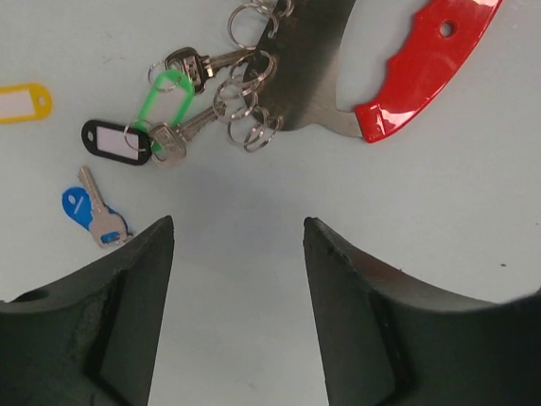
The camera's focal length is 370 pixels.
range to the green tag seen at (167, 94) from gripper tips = 91 mm
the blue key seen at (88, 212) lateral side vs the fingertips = left
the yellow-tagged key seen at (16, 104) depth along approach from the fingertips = 98 mm
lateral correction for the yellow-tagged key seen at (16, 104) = left
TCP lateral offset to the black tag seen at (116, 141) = 69 mm to the left
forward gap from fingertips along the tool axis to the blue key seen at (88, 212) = 51 mm
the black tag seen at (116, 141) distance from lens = 210 mm
